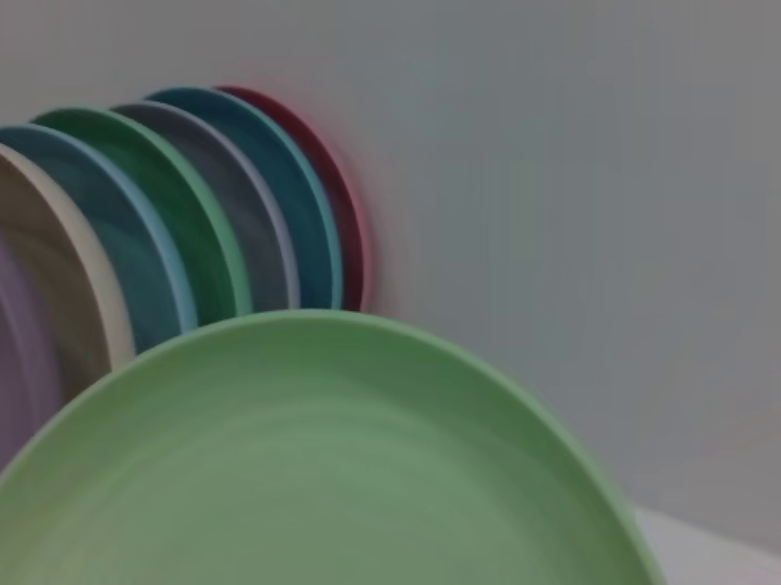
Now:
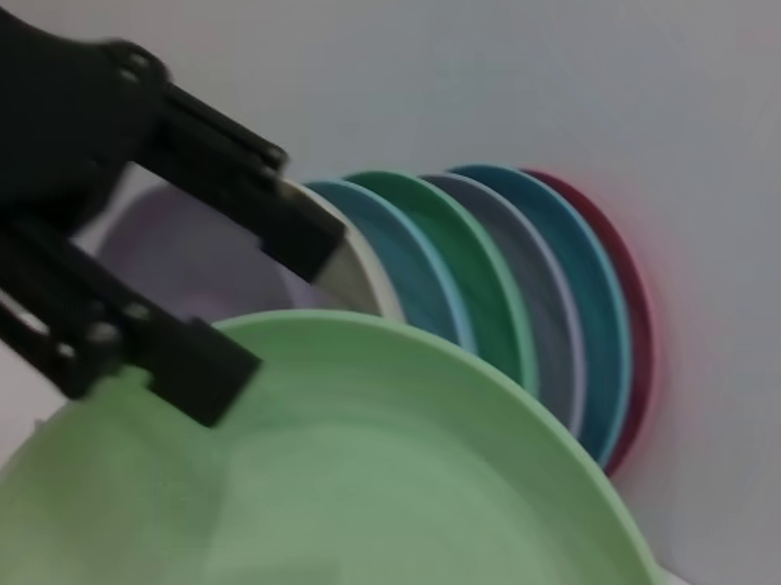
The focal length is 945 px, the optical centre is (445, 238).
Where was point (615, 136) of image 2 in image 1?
[292, 40]
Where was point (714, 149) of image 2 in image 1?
[376, 40]
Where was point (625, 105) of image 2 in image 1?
[294, 10]
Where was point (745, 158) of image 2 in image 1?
[403, 45]
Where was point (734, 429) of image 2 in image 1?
[436, 283]
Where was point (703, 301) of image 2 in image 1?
[392, 177]
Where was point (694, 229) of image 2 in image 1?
[373, 115]
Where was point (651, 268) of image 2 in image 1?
[345, 156]
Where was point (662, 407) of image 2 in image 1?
[377, 278]
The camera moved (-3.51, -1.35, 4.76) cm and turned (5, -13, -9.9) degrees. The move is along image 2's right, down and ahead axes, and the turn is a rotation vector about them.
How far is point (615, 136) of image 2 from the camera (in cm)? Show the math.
In image 1: (292, 40)
Lens distortion: small
Corrected for the turn = (292, 40) rotated by (-5, 13, 9.9) degrees = (536, 121)
Disparity in x = 536 - 615 = -79 px
Pixels from centre = 536 - 445 = 91 px
Depth = (focal length * move right - pixels from centre * move ahead) / disparity = (945 * (-3.51) - 91 * 4.76) / (-79) = (-3316.95 - 433.16) / (-79) = -3750.11 / (-79) = 47.5 cm
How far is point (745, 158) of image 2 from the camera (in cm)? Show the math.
In image 1: (403, 45)
Lens distortion: small
Corrected for the turn = (403, 45) rotated by (-5, 13, 9.9) degrees = (645, 141)
Disparity in x = 645 - 745 = -100 px
Pixels from centre = 645 - 445 = 200 px
Depth = (focal length * move right - pixels from centre * move ahead) / disparity = (945 * (-3.51) - 200 * 4.76) / (-100) = (-3316.95 - 952) / (-100) = -4268.95 / (-100) = 42.7 cm
